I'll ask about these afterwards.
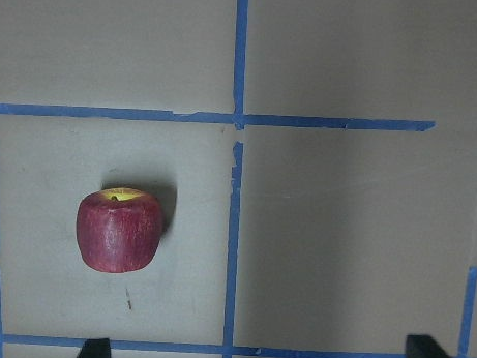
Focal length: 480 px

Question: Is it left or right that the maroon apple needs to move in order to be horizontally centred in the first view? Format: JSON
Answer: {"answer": "right"}

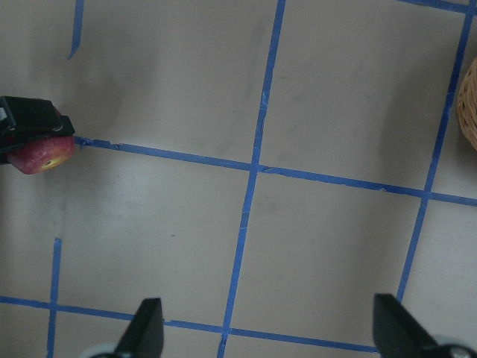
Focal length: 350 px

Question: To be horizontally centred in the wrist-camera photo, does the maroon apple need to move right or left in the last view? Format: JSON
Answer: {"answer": "right"}

